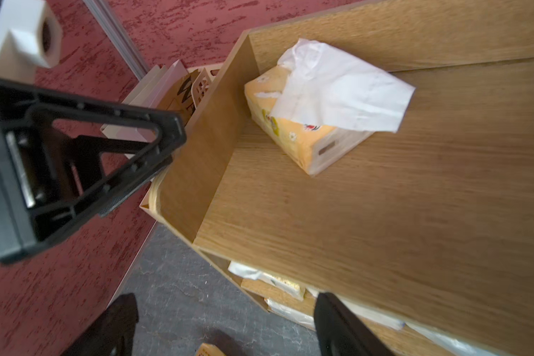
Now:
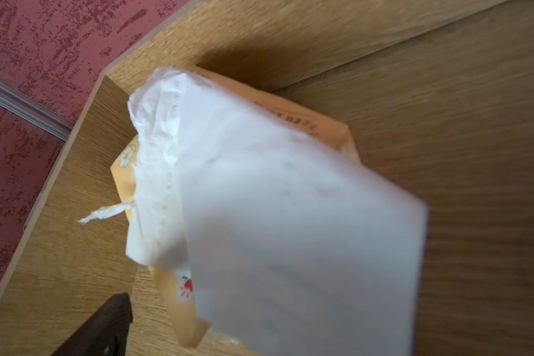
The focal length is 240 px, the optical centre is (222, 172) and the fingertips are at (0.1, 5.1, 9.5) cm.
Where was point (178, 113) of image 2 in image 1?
[317, 59]
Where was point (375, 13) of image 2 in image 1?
[413, 49]
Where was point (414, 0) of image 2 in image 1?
[432, 49]
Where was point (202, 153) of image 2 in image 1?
[334, 73]
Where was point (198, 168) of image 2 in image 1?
[331, 78]
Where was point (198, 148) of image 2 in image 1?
[332, 71]
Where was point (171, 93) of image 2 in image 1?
[315, 50]
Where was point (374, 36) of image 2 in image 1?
[409, 61]
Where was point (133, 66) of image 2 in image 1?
[269, 34]
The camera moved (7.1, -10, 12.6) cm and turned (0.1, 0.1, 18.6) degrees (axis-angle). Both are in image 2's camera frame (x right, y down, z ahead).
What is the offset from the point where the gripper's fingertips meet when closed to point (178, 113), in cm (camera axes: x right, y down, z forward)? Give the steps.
In image 1: (317, 59)
Lens distortion: small
Corrected for the turn = (317, 59) rotated by (-0.1, -0.1, -18.6) degrees = (276, 35)
Parallax in x = 276 − 178 = 98 px
Pixels from centre = 276 − 222 = 54 px
Depth = (focal length × move right − pixels from centre × move ahead) / parallax = (240 × 7.1 − 54 × 12.6) / 98 = (1704 − 680.4) / 98 = 1023.6 / 98 = 10.4 cm
Right of the camera ≈ -1.9 cm
Down from the camera ≈ -2.4 cm
Offset = (right, down, depth) − fingertips = (-1.9, -2.4, 10.4) − (0.1, 5.1, 9.5) = (-2.0, -7.5, 0.9) cm
Between the fingers? no
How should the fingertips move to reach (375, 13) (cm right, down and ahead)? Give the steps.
In image 1: (413, 49)
Lens distortion: small, but non-square pixels can throw off triangulation
Estimated depth ≈ 12.4 cm
Right of the camera ≈ 8.0 cm
Down from the camera ≈ -7.7 cm
Offset = (right, down, depth) − fingertips = (8.0, -7.7, 12.4) − (0.1, 5.1, 9.5) = (7.9, -12.8, 2.9) cm
Between the fingers? no
